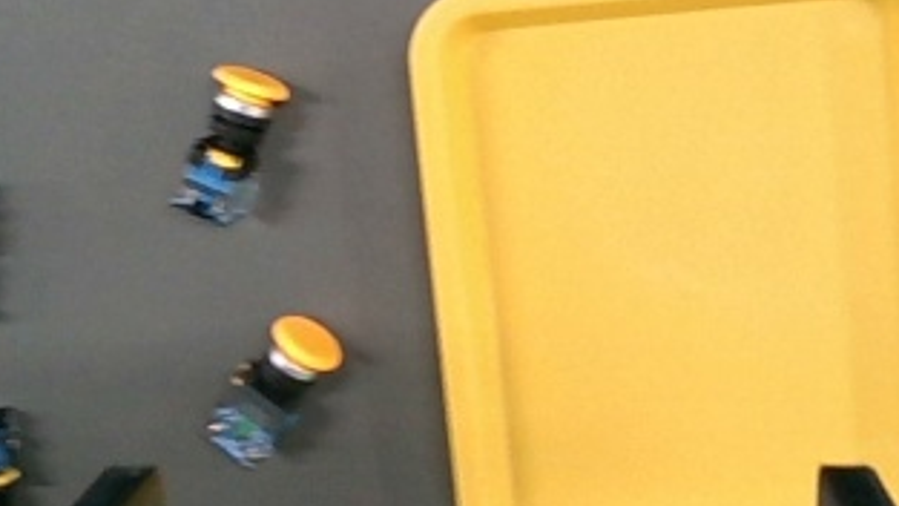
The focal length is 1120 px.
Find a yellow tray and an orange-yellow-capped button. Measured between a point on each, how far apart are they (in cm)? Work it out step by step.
Yellow tray: at (690, 165), depth ≈ 58.6 cm
Orange-yellow-capped button: at (308, 340), depth ≈ 59.3 cm
Gap across the image ≈ 22.3 cm
Depth gap = 59.3 - 58.6 = 0.7 cm
Total distance = sqrt(gap across the image^2 + depth gap^2) = sqrt(22.3^2 + 0.7^2) = 22.3 cm
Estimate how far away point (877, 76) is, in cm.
57.4
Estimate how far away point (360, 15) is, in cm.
59.7
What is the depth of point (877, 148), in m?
0.577
